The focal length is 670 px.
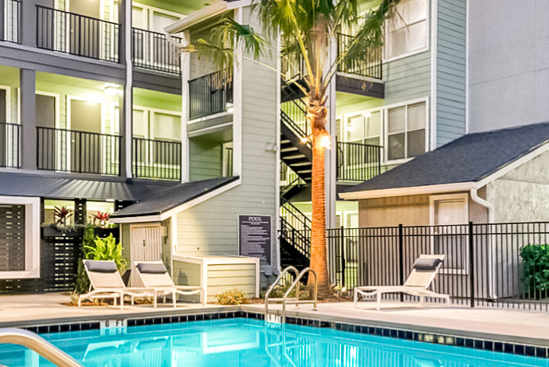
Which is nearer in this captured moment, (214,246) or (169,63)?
(214,246)

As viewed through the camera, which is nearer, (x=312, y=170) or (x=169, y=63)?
(x=312, y=170)

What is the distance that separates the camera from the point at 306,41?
14.2 m

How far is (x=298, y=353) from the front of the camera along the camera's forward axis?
29.1ft

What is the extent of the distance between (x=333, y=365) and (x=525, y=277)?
7.20m

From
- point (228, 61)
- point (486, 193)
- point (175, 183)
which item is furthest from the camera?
point (175, 183)

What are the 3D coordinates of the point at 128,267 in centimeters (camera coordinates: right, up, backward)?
(-324, -194, -1594)

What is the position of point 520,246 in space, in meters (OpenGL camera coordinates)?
(5.27, -1.33, -13.77)

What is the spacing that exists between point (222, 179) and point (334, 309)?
505 centimetres

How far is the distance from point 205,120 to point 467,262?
766cm

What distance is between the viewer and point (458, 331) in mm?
8555

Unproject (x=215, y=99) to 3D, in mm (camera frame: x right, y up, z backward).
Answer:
(-1444, 2155, -18134)

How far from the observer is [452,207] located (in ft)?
47.5

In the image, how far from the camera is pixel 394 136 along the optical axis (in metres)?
19.2

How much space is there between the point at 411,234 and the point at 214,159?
679 centimetres

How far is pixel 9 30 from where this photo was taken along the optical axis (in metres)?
18.2

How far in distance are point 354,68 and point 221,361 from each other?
12.7m

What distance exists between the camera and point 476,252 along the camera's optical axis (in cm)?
1373

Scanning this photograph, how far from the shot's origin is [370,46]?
1455 cm

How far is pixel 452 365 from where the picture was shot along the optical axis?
766 centimetres

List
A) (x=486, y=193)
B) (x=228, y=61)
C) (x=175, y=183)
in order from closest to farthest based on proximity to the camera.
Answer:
1. (x=486, y=193)
2. (x=228, y=61)
3. (x=175, y=183)

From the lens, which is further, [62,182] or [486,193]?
[62,182]

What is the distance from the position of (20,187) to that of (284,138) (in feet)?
20.5
